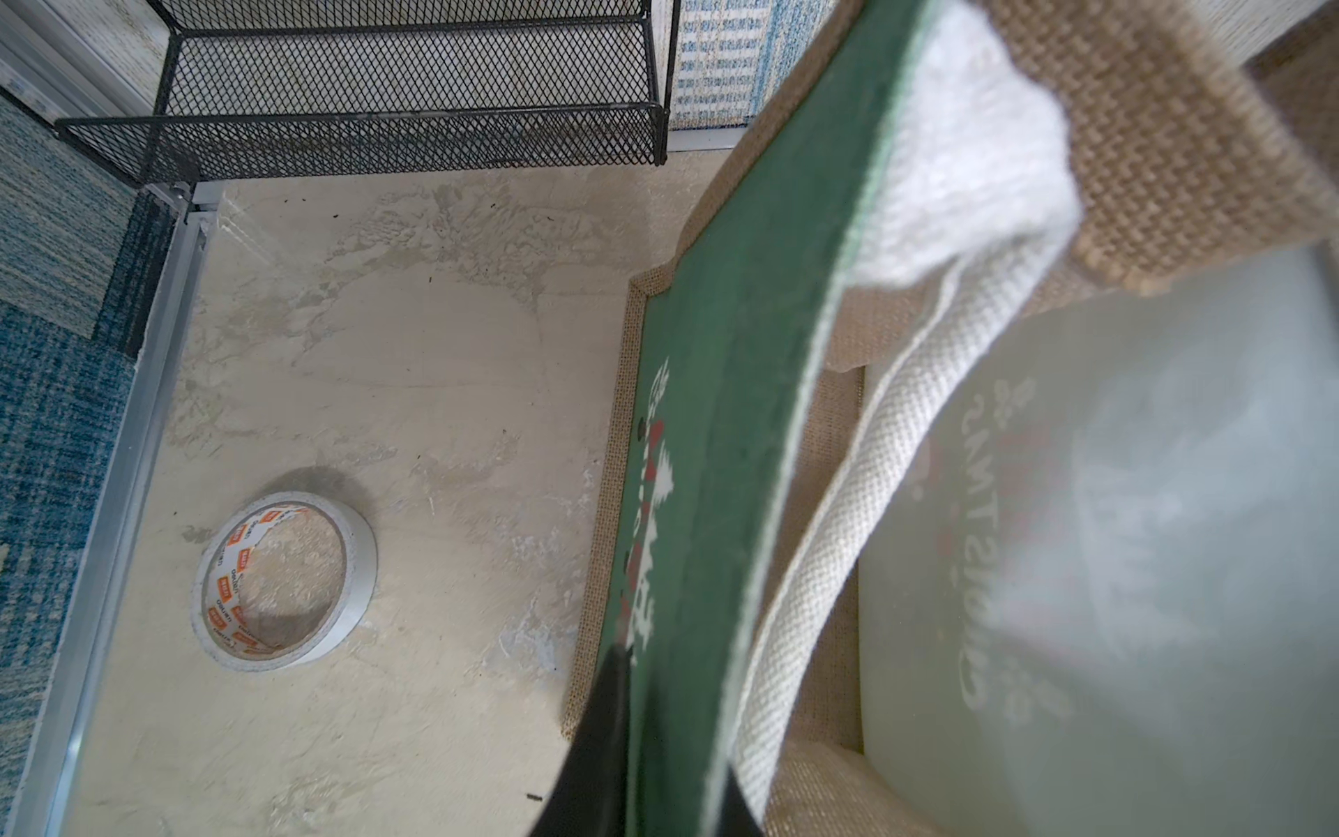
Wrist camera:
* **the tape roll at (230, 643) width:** 4 inches.
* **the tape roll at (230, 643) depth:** 10 inches.
